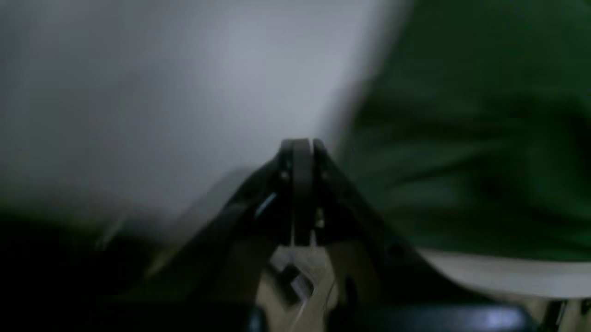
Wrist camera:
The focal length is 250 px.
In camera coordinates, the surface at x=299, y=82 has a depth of 0.162 m.
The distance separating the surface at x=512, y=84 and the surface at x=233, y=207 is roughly 0.205 m.
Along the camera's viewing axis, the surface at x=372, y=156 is 0.166 m out.
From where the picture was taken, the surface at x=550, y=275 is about 0.185 m away.
